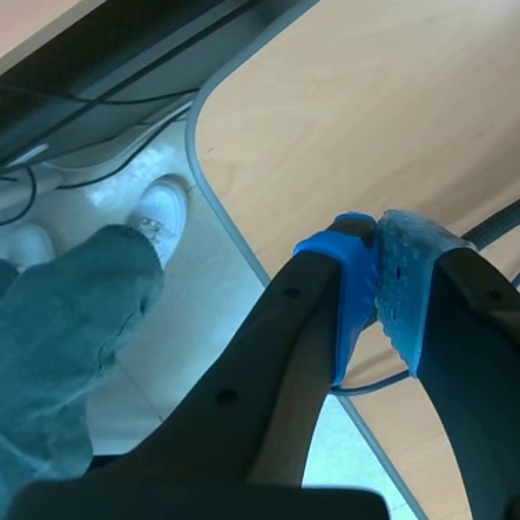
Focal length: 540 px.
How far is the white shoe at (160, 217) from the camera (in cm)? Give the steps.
True size ≈ 10.1 cm
Edges: (138, 204), (181, 230)
Size in the image = √((181 - 138)² + (230 - 204)²) = 50 px
Distance from the camera = focal length · true size / size in the image = 540 · 10.1 / 50 = 109.1 cm
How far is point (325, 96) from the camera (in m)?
0.343
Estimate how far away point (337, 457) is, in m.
1.277
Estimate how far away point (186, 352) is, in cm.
121.0
